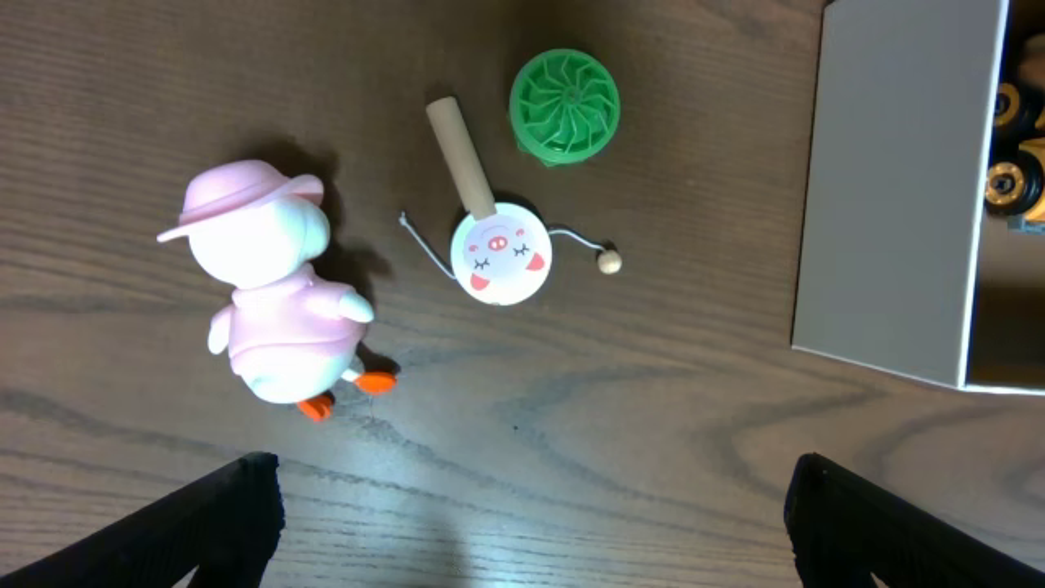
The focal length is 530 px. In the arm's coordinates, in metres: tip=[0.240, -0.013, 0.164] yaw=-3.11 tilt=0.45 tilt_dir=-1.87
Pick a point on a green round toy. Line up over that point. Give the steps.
Green round toy: pixel (564, 108)
Where the gripper would land: (470, 349)
Offset right in the picture: about 0.041 m
Offset up in the picture: about 0.114 m
Picture right, in the arm's axes = (cos(yaw), sin(yaw)) = (cos(-3.11), sin(-3.11)) = (-1.000, -0.032)
Picture up, in the arm's axes = (-sin(yaw), cos(yaw)) = (0.032, -1.000)
Move = offset right * picture right + offset up * picture up = 0.041 * (-1.000, -0.032) + 0.114 * (0.032, -1.000) = (-0.037, -0.115) m
New position = tip + move = (0.240, -0.013) + (-0.037, -0.115) = (0.203, -0.128) m
Length of the move = sqrt((-0.037)^2 + (-0.115)^2) = 0.121 m
Lined up before moving (within 0.02 m)? 0.121 >= 0.02, so no
